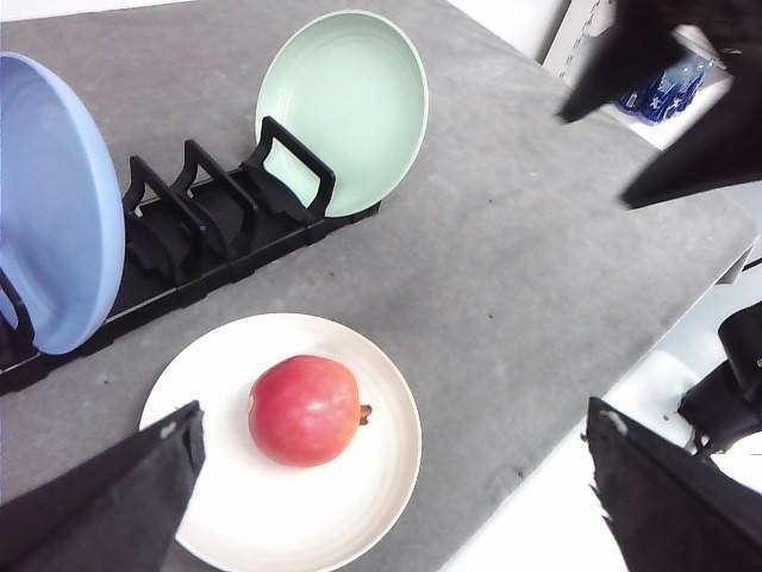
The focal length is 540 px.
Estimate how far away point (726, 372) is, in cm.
49.4
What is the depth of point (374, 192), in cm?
54.1
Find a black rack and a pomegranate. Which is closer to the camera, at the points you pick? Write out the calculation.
Black rack: pixel (203, 235), depth: about 44.4 cm
Pomegranate: pixel (305, 410), depth: about 36.6 cm
Depths: 36.6 < 44.4
Closer to the camera: pomegranate
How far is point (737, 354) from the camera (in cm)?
46.0
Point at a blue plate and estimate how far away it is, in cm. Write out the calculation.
Position in the image: (62, 223)
Edges: (62, 81), (62, 352)
Apparent span = 352 - 81 = 271 px
True span: about 18.1 cm
Depth = focal length * true span / apparent span = 540 * 18.1 / 271 = 36.1 cm
